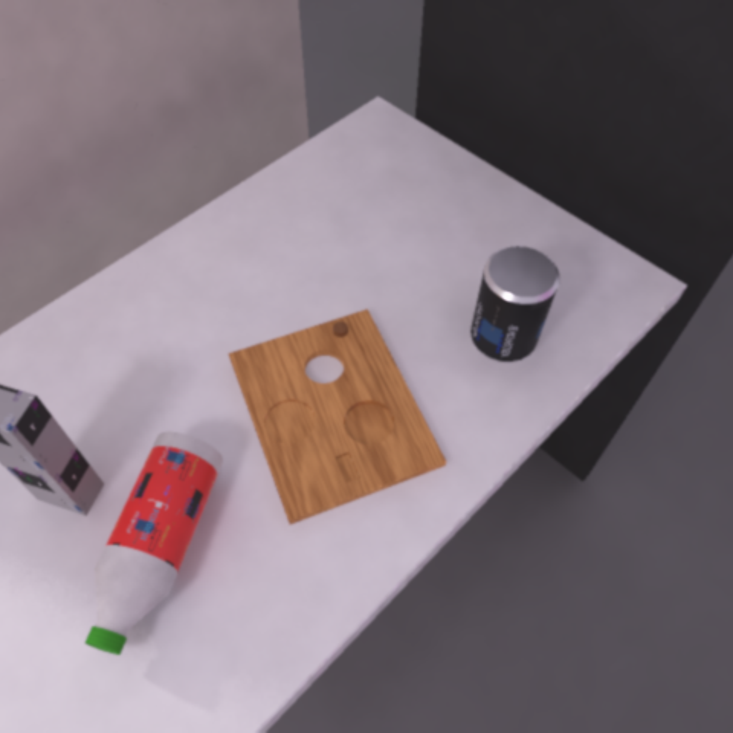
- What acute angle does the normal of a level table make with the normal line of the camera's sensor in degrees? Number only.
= 33
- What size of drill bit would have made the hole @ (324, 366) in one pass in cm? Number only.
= 4.2
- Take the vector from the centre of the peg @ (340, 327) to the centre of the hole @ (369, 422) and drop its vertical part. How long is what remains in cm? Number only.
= 11.7
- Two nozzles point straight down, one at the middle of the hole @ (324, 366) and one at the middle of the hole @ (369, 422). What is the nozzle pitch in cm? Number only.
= 8.2
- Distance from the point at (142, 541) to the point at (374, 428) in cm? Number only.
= 24.8
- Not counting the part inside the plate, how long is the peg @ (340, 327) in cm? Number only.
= 0.8
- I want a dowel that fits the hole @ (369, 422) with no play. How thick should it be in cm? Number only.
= 5.1
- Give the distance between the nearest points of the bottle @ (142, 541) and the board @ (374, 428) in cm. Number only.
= 4.2
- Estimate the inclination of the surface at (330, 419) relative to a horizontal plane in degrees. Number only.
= 0
